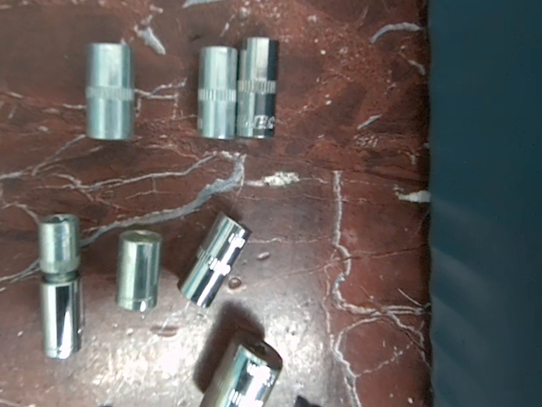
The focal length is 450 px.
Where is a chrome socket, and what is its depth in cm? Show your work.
Location: (228, 236)
Edge pixels: (191, 300), (235, 222)
Size in pixels = sqrt((235 - 191)^2 + (300 - 222)^2) = 90 px
True size: about 2.5 cm
Depth = focal length * true size / size in pixels = 450 * 2.5 / 90 = 12.5 cm
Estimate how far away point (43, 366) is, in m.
0.135
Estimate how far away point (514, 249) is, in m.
0.101
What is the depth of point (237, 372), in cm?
13.0
